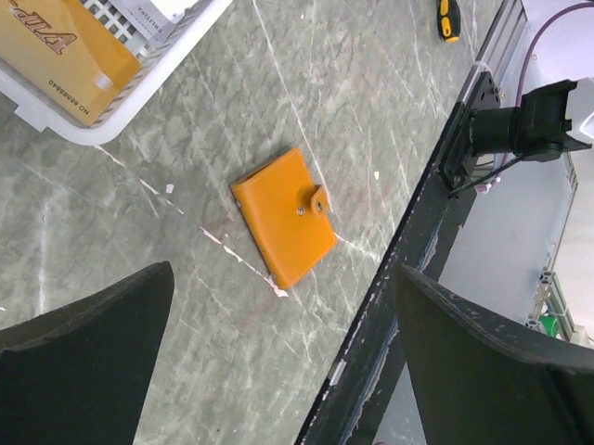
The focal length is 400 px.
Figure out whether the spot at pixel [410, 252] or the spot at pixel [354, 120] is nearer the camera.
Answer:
The spot at pixel [354, 120]
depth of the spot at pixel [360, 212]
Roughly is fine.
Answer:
Roughly 439 millimetres
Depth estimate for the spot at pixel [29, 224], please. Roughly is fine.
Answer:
Roughly 236 millimetres
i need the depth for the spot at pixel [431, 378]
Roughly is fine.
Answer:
Roughly 106 millimetres
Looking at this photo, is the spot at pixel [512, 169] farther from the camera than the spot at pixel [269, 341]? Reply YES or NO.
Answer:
YES
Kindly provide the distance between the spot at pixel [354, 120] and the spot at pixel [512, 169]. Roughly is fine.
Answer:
Roughly 436 millimetres
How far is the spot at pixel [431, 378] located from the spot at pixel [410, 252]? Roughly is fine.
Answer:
Roughly 419 millimetres
